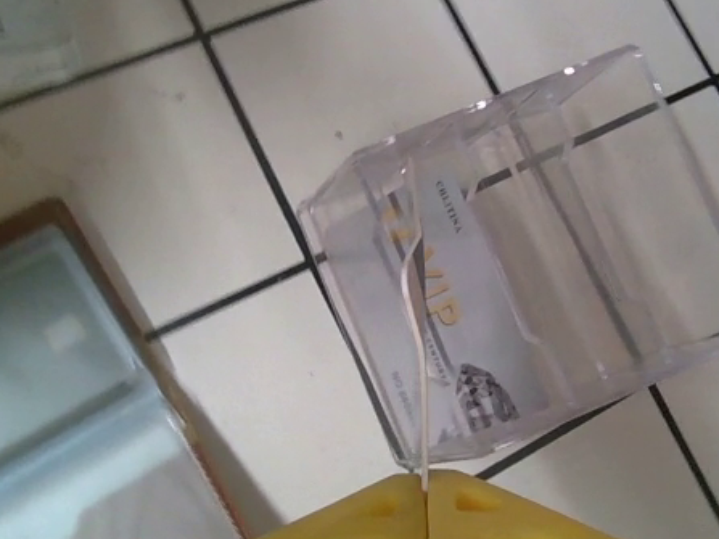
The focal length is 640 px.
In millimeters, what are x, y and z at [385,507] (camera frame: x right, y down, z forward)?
(3, 30, 78)

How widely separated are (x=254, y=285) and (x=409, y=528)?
0.566 ft

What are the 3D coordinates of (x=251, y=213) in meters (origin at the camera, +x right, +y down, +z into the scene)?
(-0.040, -0.021, 0.242)

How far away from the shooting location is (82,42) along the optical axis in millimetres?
248

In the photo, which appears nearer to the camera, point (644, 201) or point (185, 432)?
point (185, 432)

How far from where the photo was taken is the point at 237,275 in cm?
23.7

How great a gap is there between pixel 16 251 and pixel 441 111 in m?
0.163

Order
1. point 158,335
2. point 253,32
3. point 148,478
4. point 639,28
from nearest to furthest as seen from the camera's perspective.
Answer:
point 148,478
point 158,335
point 253,32
point 639,28

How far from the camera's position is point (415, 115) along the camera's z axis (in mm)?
256

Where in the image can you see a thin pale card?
(423, 382)

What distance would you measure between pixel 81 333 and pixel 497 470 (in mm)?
153

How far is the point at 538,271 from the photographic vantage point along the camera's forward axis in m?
0.246

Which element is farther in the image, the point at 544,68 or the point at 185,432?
the point at 544,68

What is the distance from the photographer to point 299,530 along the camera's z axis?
2.87 inches

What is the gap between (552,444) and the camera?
0.776ft

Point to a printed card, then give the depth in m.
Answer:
(452, 308), 0.221 m

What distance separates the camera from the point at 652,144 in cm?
26.5

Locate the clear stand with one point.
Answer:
(589,203)

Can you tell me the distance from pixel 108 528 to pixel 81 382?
0.047 metres

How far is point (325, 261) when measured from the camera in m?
0.240
